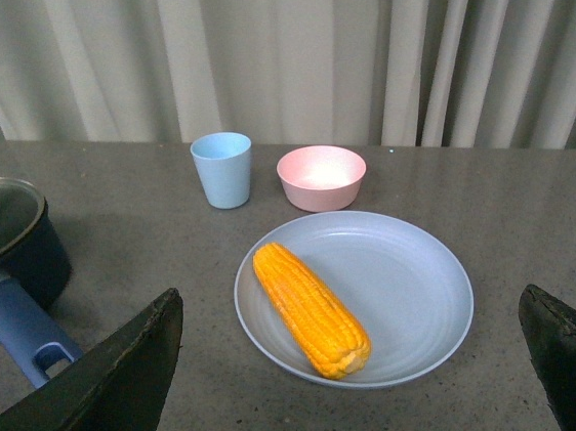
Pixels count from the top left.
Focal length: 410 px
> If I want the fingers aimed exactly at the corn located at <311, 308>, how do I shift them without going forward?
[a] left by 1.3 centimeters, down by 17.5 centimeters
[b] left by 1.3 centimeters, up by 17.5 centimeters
a
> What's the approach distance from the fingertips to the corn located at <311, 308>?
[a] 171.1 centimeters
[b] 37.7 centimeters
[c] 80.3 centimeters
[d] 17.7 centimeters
d
